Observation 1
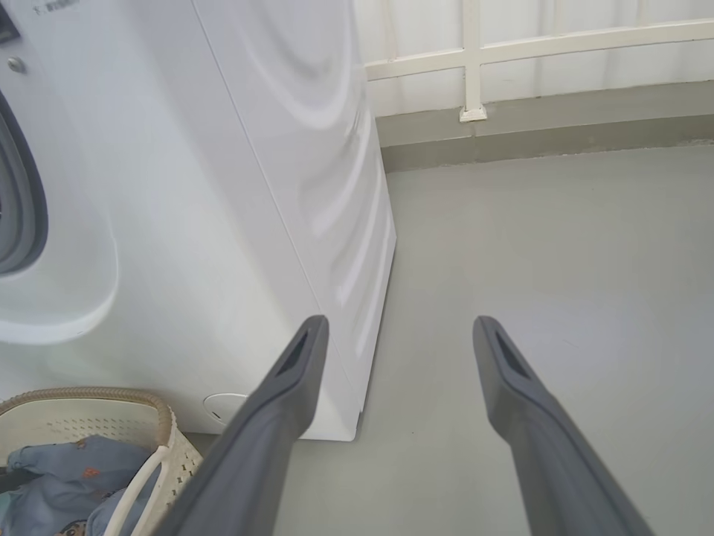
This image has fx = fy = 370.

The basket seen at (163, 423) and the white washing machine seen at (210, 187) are 26.9 centimeters apart.
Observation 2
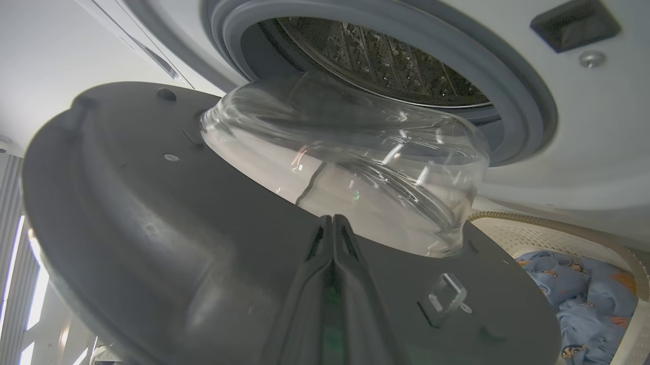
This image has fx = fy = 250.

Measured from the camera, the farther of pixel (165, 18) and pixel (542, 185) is pixel (542, 185).
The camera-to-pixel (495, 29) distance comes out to 9.7 centimeters.
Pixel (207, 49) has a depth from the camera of 28.4 centimeters.
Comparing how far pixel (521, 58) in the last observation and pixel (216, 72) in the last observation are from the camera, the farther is pixel (216, 72) in the last observation.
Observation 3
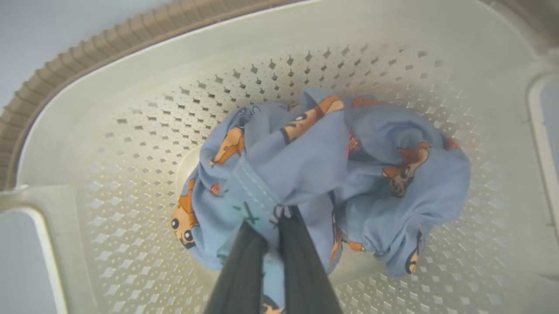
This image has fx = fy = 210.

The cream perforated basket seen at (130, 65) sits 11.1 centimeters from the camera.
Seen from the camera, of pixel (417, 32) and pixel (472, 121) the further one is pixel (472, 121).
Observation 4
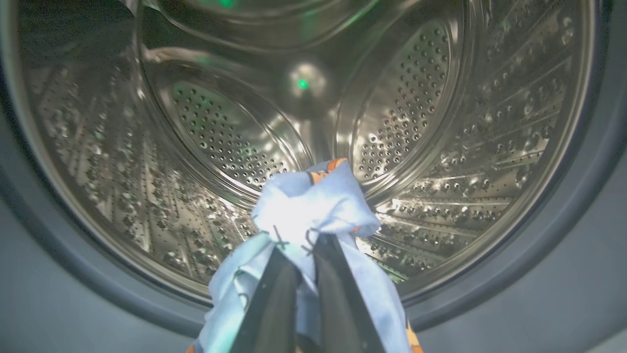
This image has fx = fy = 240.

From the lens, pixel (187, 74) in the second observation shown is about 36.2 centimeters away.
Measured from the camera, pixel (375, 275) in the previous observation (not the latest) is 21.6 centimeters away.
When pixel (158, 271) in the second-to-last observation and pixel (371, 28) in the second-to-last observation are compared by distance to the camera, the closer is pixel (371, 28) in the second-to-last observation.
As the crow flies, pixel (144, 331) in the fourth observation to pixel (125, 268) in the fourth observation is 4.3 centimeters.
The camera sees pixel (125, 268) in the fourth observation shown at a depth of 15.8 centimeters.
